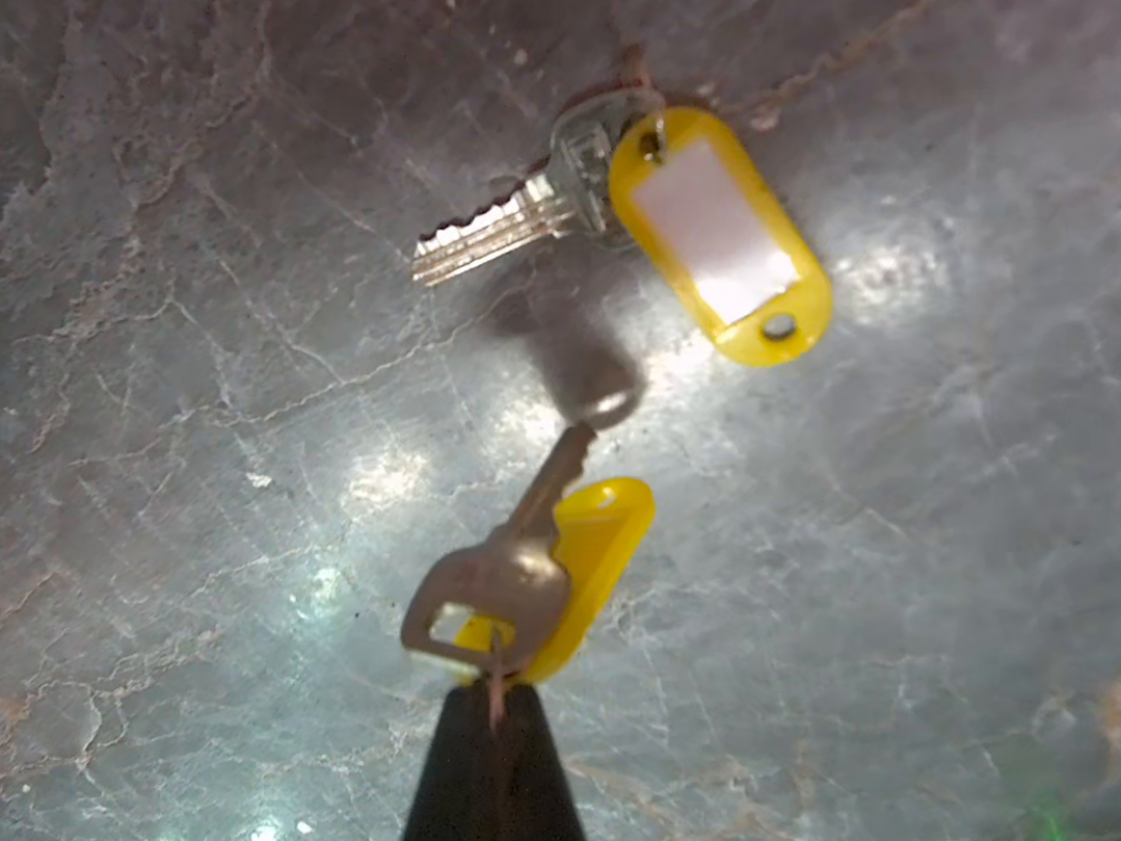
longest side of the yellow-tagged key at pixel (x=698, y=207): 49 mm
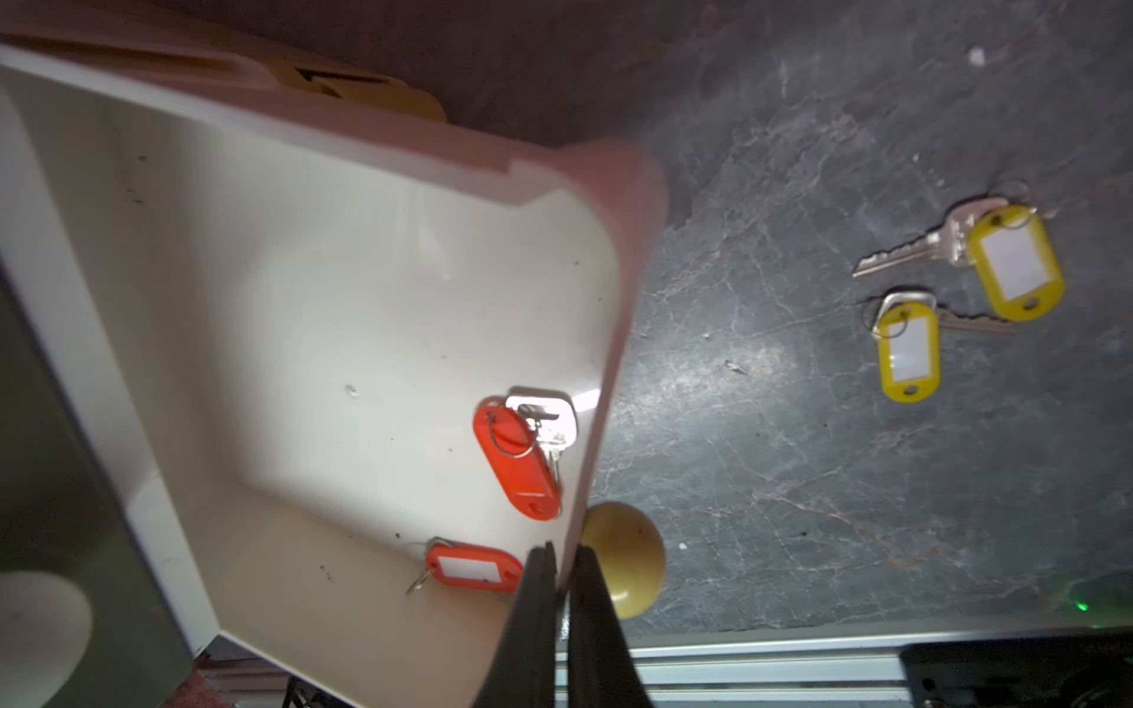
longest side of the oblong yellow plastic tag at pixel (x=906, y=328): 48 mm
